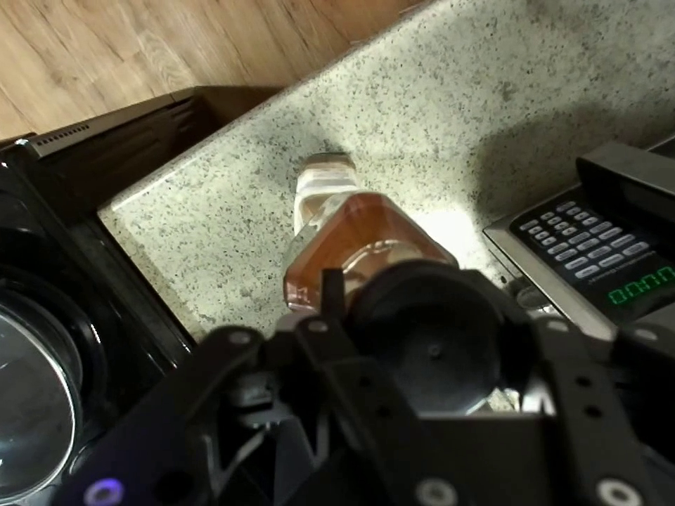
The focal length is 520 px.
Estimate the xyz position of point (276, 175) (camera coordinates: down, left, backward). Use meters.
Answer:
(-0.084, 0.066, -0.553)

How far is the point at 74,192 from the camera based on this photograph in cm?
54.9

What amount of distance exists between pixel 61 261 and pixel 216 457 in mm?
485

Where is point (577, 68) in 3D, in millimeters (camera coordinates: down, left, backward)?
(-186, -241, -533)

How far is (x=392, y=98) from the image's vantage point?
531mm

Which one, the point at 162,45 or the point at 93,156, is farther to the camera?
the point at 162,45

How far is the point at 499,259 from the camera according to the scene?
0.56 meters

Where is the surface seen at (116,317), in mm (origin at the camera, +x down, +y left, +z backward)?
(69, 237, -542)

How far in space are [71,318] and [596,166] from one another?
53.5 centimetres

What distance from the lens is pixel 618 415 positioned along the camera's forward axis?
0.299 feet

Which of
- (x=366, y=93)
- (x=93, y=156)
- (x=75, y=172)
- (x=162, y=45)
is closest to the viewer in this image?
(x=366, y=93)

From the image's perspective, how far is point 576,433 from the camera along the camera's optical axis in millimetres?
86

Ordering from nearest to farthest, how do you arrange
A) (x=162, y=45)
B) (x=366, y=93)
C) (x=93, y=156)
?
(x=366, y=93), (x=93, y=156), (x=162, y=45)

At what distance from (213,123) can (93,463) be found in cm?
126.7

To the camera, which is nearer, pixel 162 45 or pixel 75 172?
pixel 75 172

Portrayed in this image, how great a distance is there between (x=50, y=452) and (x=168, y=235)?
261 millimetres

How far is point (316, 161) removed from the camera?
51.2 cm

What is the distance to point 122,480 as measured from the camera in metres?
0.08

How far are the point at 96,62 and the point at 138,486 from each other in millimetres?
1424

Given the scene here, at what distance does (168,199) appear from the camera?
555mm

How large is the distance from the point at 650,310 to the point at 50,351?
488 mm

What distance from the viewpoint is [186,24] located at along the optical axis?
49.31 inches
